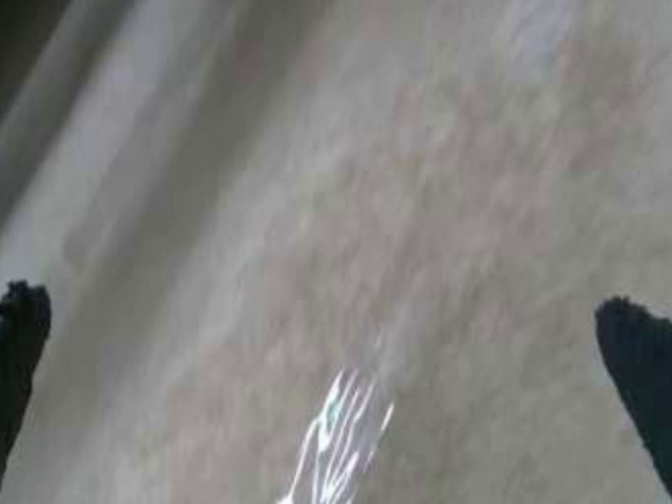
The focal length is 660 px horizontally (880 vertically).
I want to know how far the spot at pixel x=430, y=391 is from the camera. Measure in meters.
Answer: 0.376
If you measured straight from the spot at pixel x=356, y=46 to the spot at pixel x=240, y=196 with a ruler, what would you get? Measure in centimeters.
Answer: 12.6
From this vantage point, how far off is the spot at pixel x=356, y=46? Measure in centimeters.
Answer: 52.4
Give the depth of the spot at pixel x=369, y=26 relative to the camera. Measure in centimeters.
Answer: 52.6
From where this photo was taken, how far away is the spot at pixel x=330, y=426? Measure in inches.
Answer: 15.6
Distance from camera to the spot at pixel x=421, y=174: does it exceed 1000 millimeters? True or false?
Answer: false
